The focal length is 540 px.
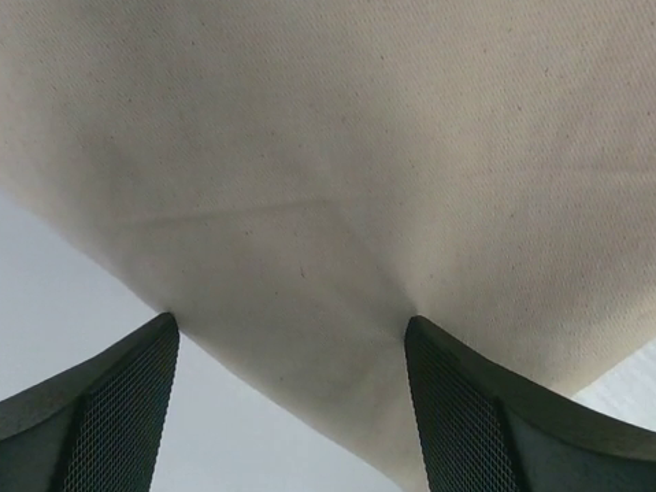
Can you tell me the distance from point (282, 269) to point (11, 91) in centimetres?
8.5

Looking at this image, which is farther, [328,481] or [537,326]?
[328,481]

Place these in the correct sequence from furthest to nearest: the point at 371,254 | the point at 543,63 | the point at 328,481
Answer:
the point at 328,481 > the point at 371,254 > the point at 543,63

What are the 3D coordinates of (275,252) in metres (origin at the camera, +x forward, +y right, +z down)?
(0.149, -0.015, 0.002)

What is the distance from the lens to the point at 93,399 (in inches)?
3.43

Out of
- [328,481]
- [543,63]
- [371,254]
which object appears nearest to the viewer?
[543,63]

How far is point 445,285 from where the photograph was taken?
0.494 feet

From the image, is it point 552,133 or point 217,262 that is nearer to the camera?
point 552,133

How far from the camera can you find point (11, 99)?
0.441ft

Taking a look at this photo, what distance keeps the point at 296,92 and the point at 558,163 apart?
66 mm

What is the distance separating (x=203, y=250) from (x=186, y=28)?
0.061 m

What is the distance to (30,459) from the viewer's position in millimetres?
65

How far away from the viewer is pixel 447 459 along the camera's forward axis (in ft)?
0.368

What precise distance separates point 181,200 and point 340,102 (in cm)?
5.1

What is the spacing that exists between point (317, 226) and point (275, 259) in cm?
1.6

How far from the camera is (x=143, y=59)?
0.125 m

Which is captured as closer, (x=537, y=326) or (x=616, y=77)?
(x=616, y=77)

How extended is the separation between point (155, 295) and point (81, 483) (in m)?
0.095

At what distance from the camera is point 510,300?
151mm

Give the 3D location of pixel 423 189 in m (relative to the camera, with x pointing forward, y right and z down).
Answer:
(0.138, 0.024, -0.014)

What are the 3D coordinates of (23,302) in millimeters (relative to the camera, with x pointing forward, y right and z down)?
(201, -119, 22)

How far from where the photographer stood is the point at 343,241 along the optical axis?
145mm

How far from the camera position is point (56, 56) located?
0.413ft
